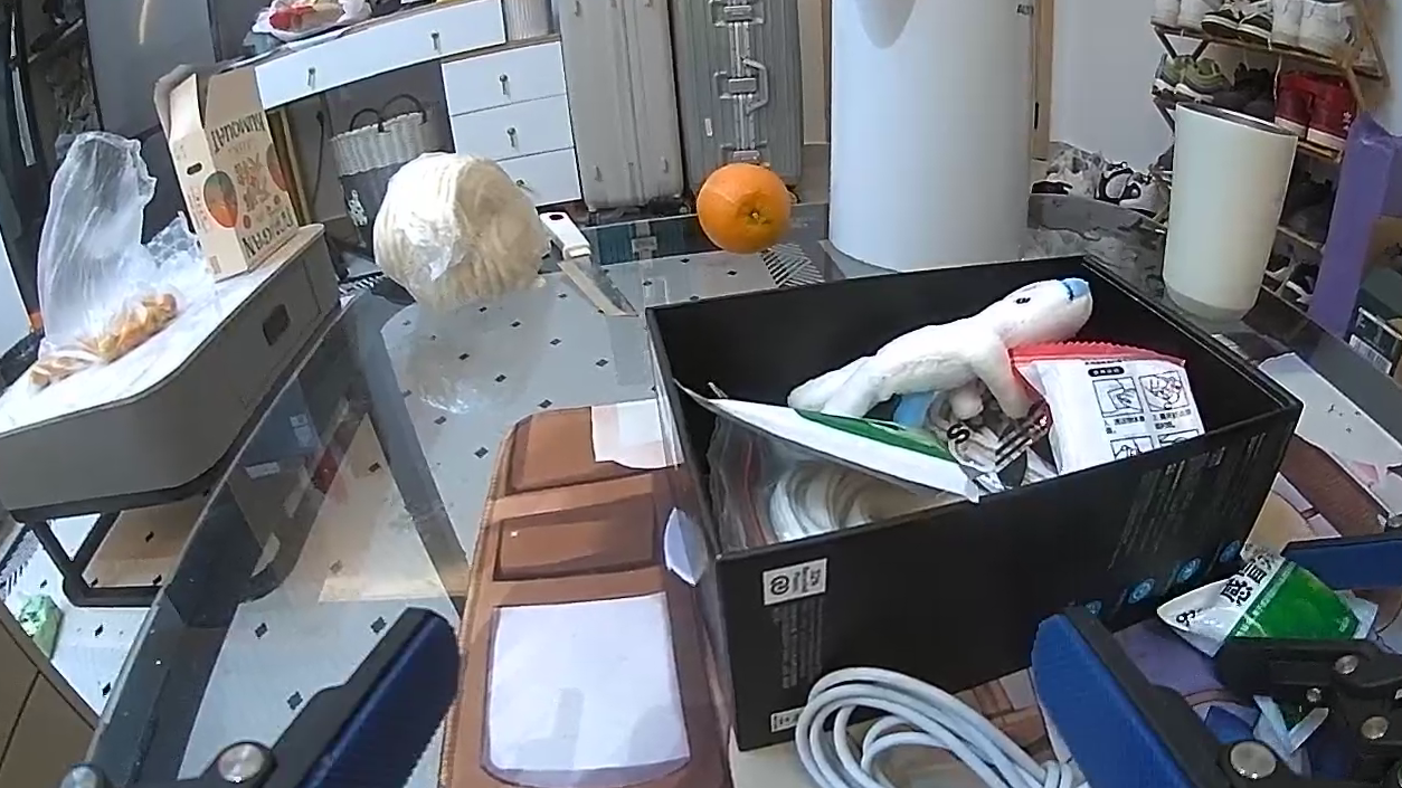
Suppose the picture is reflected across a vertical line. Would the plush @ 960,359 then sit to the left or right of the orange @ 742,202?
left
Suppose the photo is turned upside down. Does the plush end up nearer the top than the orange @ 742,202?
yes
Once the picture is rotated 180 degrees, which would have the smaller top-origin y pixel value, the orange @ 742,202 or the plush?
the plush
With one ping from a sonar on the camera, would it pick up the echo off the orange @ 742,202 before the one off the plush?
no
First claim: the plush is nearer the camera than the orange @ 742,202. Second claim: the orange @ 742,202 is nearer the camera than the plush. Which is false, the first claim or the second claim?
the second claim
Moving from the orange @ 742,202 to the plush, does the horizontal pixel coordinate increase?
yes
